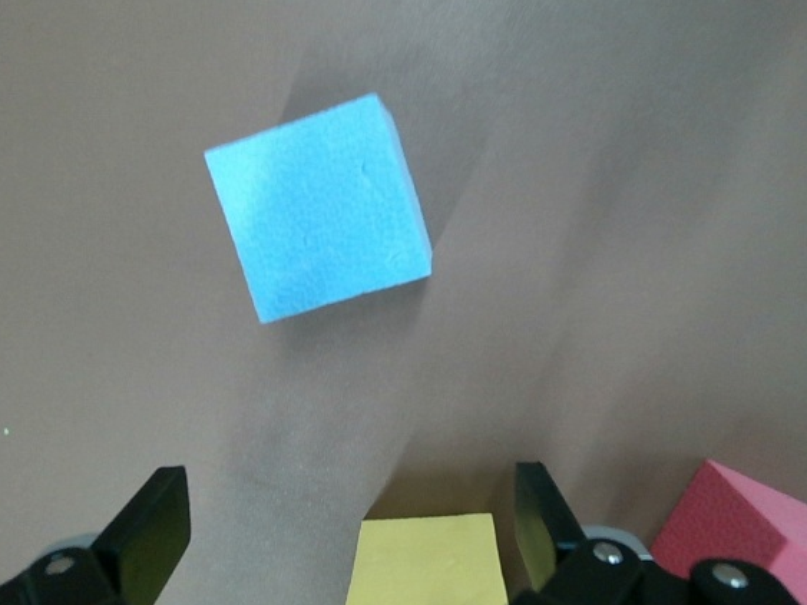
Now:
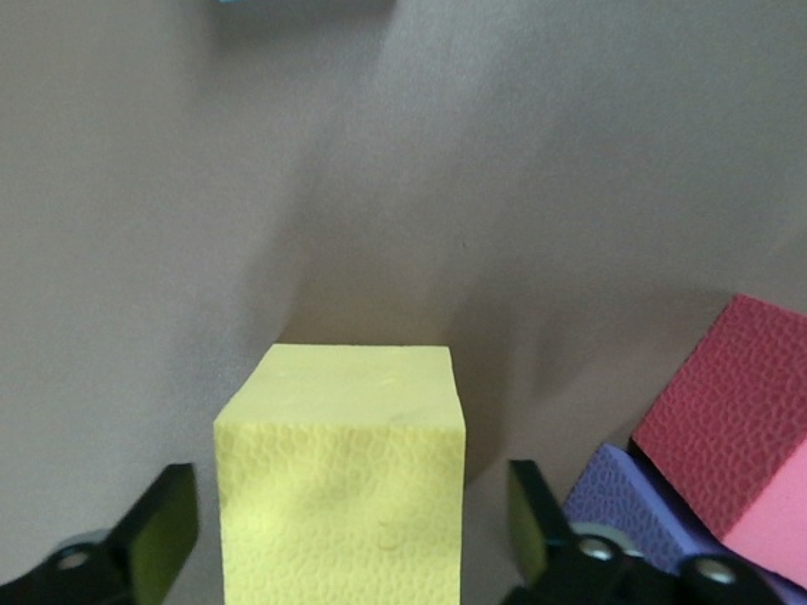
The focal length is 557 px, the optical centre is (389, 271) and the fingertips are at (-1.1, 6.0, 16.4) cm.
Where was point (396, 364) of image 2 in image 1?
[455, 540]
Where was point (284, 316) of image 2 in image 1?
[371, 501]
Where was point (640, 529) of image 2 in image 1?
out of view
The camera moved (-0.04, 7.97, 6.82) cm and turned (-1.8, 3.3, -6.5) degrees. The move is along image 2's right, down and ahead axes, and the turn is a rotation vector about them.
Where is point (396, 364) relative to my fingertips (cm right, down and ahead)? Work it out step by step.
Match in image 1: (455, 540)
Lens distortion: small
Without the rotation = (455, 540) rotated by (1.8, -3.3, 6.5) degrees = (393, 522)
Disparity in y = 522 - 364 = 158 px
Pixels from centre = 522 - 271 = 251 px
Depth = (focal length * move down - pixels from centre * move ahead) / disparity = (557 * 7.97 - 251 * 6.82) / 158 = (4439.29 - 1711.82) / 158 = 2727.47 / 158 = 17.3 cm
Right of the camera = (x - centre x) * depth / focal length = (396 - 389) * 17.3 / 557 = 0.2 cm
Down from the camera = (y - centre y) * depth / focal length = (364 - 271) * 17.3 / 557 = 2.9 cm
Offset = (right, down, depth) - fingertips = (0.2, 2.9, 17.3) - (-1.1, 6.0, 16.4) = (1.3, -3.1, 0.9) cm
Would closing now pinch that exact spot? no
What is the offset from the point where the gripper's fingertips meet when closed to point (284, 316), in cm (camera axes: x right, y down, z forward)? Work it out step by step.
Match in image 1: (371, 501)
Lens distortion: small
Without the rotation = (371, 501) rotated by (1.8, -3.3, 6.5) degrees = (314, 477)
Disparity in y = 477 - 316 = 161 px
Pixels from centre = 477 - 271 = 206 px
Depth = (focal length * move down - pixels from centre * move ahead) / disparity = (557 * 7.97 - 206 * 6.82) / 161 = (4439.29 - 1404.92) / 161 = 3034.37 / 161 = 18.8 cm
Right of the camera = (x - centre x) * depth / focal length = (284 - 389) * 18.8 / 557 = -3.5 cm
Down from the camera = (y - centre y) * depth / focal length = (316 - 271) * 18.8 / 557 = 1.5 cm
Offset = (right, down, depth) - fingertips = (-3.5, 1.5, 18.8) - (-1.1, 6.0, 16.4) = (-2.4, -4.5, 2.4) cm
Would closing now pinch that exact spot? no
